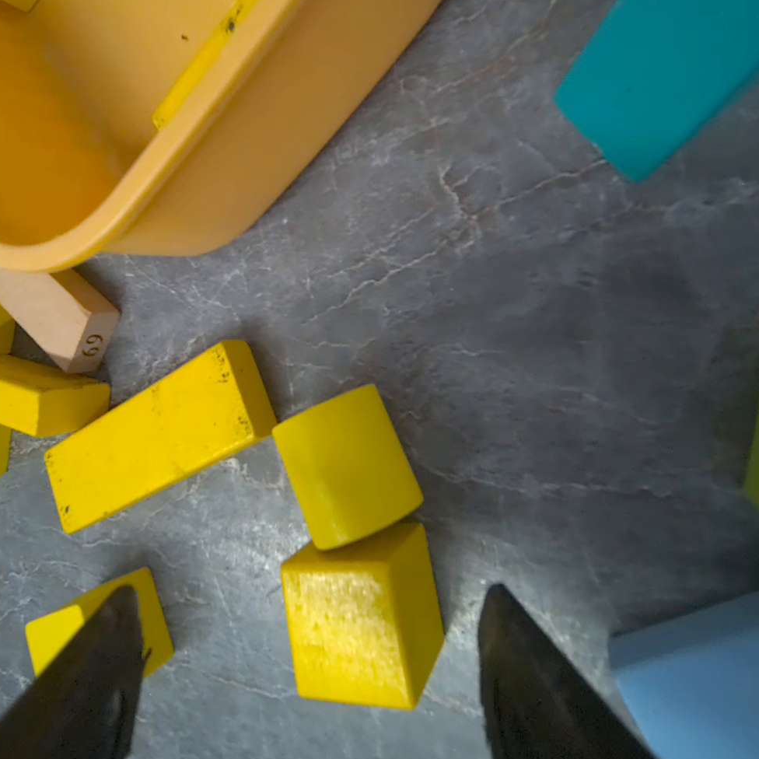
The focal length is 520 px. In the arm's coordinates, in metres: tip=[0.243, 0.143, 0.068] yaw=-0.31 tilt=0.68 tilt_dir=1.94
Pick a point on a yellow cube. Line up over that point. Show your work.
Yellow cube: pixel (361, 616)
Where the gripper would land: (361, 566)
Error right in the image ≈ -0.001 m
Error up in the image ≈ -0.011 m
Image right, in the arm's axes = (cos(yaw), sin(yaw)) = (cos(-0.31), sin(-0.31)) = (0.952, -0.305)
Image up, in the arm's axes = (-sin(yaw), cos(yaw)) = (0.305, 0.952)
Move = error right × image right + error up × image up = -0.001 × (0.952, -0.305) + (-0.011) × (0.305, 0.952) = (-0.004, -0.010) m
Target = tip + move = (0.243, 0.143) + (-0.004, -0.010) = (0.239, 0.133) m
Distance to move = √((-0.004)² + (-0.010)²) = 0.011 m
Lined up before the move (within 0.02 m)? 0.011 < 0.02, so yes
